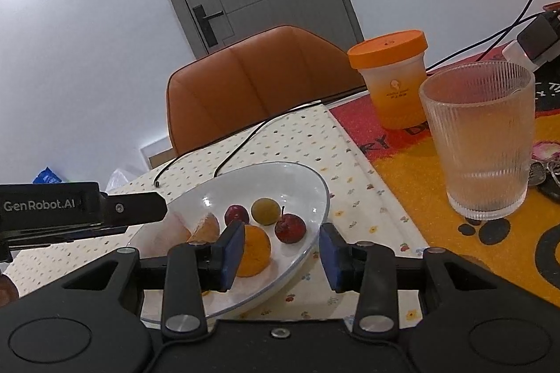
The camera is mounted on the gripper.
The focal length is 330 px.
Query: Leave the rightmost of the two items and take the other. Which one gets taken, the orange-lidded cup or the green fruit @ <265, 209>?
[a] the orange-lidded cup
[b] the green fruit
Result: b
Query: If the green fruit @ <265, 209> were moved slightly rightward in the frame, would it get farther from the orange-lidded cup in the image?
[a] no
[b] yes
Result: a
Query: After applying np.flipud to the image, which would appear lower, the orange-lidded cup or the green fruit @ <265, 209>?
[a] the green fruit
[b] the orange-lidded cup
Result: b
